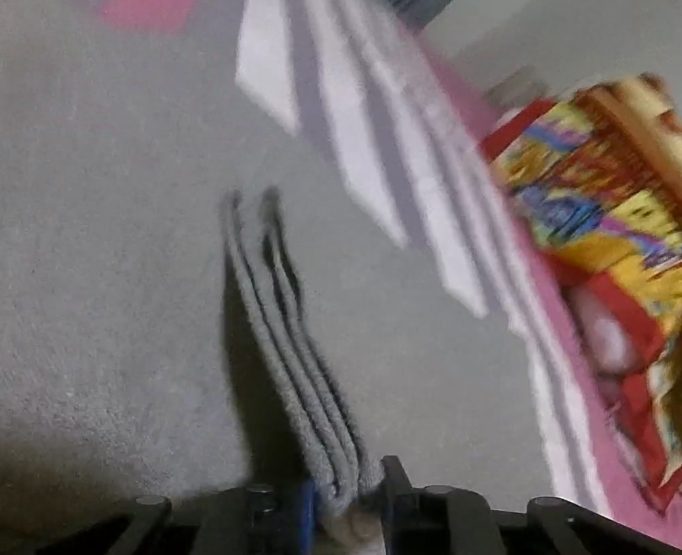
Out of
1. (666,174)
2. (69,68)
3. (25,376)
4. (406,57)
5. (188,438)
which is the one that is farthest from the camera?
(406,57)

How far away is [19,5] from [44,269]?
0.447 feet

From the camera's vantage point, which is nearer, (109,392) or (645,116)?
(109,392)

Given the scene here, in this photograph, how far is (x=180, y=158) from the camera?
0.606ft

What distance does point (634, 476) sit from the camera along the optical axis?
60.5cm

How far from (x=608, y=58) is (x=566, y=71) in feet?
0.579

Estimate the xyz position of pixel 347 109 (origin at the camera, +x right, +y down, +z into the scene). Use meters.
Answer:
(0.004, -0.143, 0.413)

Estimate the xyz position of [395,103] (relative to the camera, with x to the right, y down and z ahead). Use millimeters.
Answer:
(60, -201, 555)

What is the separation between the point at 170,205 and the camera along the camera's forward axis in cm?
16.6

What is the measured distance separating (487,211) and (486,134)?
438 mm

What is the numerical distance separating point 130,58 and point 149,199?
0.279ft

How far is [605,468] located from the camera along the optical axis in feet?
1.575

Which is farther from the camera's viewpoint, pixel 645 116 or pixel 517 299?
pixel 645 116

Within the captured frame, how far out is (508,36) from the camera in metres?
1.944

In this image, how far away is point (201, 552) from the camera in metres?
0.072

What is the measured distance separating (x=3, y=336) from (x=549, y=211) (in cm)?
83.3

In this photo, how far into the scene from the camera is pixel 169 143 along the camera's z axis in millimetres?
183

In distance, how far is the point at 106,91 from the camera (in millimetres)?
171

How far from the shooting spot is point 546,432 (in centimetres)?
36.3

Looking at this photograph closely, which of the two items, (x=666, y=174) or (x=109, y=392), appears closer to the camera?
(x=109, y=392)

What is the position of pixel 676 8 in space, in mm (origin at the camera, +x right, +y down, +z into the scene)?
(1219, -1064, 1367)

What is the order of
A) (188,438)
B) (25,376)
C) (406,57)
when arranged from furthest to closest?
(406,57)
(188,438)
(25,376)

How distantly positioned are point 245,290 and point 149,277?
3.4 centimetres
